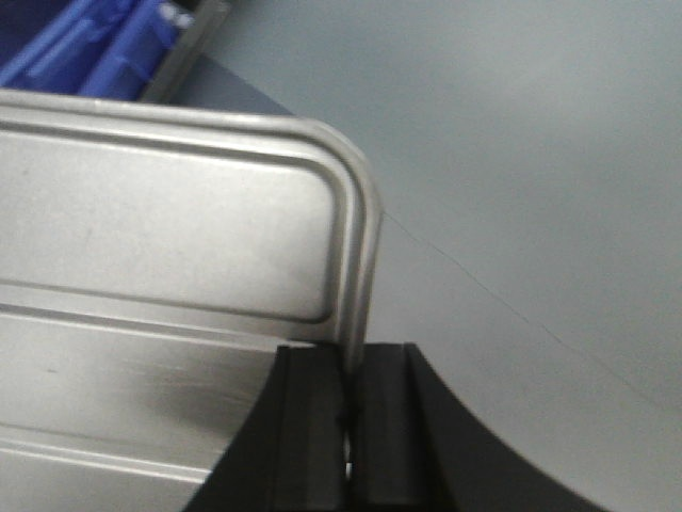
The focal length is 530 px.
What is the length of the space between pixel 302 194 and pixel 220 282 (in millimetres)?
26

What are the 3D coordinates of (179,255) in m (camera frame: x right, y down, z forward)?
(-0.035, 0.004, 0.115)

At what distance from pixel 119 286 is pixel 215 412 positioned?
4.1cm

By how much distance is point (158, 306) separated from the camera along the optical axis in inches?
4.65

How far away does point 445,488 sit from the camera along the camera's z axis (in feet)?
0.22

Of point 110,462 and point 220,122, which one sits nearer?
point 220,122

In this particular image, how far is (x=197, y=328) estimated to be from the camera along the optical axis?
119 mm

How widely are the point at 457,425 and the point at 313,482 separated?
24 mm

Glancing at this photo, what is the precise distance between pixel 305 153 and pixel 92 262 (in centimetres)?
5.6

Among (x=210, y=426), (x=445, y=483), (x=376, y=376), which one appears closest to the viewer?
(x=445, y=483)

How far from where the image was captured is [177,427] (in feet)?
0.47

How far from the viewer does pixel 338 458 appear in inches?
3.12

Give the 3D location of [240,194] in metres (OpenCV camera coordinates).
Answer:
(-0.023, -0.010, 0.118)

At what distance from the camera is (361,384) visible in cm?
9.9

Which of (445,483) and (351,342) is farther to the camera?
(351,342)

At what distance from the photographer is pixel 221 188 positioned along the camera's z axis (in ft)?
0.39

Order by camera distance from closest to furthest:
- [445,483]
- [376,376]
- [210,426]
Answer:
[445,483]
[376,376]
[210,426]

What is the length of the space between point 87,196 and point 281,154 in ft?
0.15

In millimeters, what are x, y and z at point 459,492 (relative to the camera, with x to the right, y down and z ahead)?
(14, 31, 65)

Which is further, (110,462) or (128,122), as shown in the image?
(110,462)

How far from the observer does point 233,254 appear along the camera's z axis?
0.372 ft

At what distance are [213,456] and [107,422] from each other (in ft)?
0.10

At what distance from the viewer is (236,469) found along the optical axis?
0.237ft
